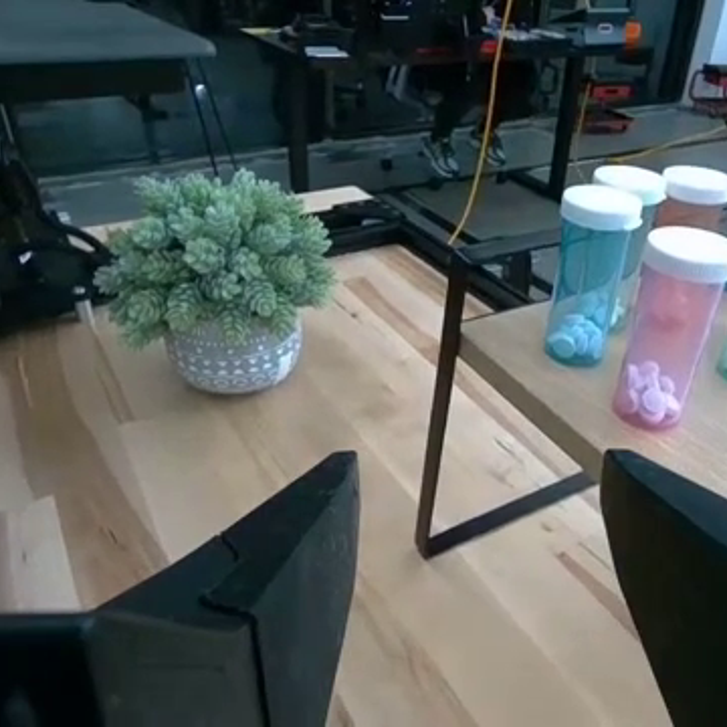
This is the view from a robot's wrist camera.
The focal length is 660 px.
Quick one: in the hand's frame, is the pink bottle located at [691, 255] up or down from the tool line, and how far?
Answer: 0.8 in up
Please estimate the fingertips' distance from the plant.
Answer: 12.5 in
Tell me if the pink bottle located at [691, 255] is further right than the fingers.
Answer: yes
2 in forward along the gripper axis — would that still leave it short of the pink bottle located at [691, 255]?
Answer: yes
